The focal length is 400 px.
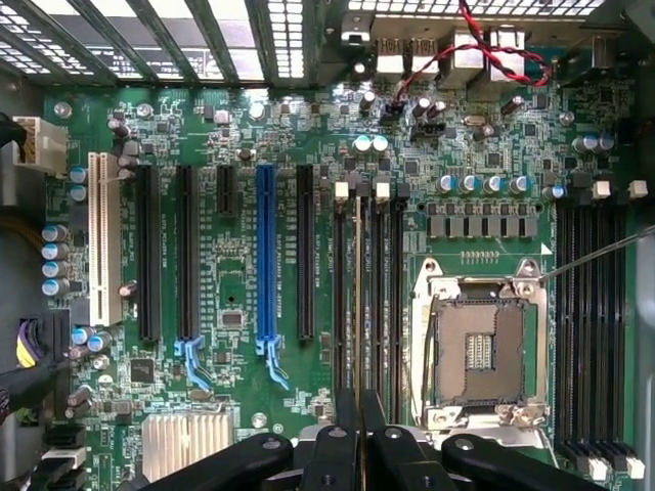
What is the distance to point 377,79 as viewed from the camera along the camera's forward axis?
211mm

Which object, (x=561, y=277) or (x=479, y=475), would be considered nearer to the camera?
(x=479, y=475)

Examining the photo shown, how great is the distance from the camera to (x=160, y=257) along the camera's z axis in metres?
0.213

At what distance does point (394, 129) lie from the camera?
0.719 ft

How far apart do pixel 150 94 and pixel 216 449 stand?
192 mm

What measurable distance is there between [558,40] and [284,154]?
0.151 meters

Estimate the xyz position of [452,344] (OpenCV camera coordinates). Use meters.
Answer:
(0.069, 0.052, 0.221)

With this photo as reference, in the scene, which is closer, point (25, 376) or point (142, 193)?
point (25, 376)

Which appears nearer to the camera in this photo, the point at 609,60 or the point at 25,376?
the point at 25,376

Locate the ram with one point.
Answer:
[359, 306]

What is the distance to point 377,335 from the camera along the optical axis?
0.216m

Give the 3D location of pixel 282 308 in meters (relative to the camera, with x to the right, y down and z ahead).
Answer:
(-0.023, 0.031, 0.217)

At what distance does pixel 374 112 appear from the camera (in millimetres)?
218

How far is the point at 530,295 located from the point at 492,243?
3.5 centimetres

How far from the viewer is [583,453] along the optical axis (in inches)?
8.44

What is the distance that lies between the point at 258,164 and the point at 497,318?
155 millimetres

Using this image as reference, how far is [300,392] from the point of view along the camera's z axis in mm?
218

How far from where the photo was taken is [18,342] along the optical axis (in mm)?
180
